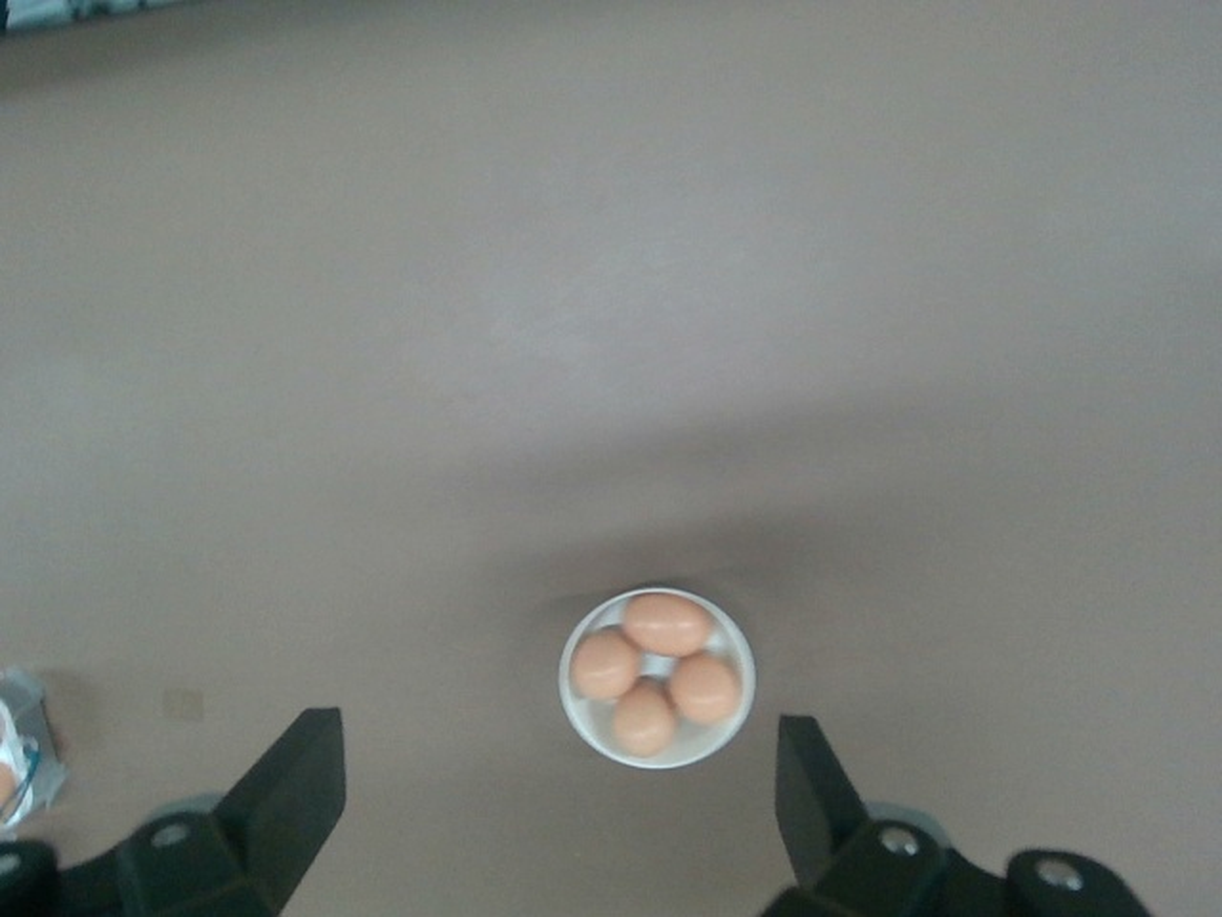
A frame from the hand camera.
Estimate the offset from the camera to the egg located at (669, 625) in meters, expressed along x right, y down, z forward. Answer: [0.033, 0.103, 0.463]
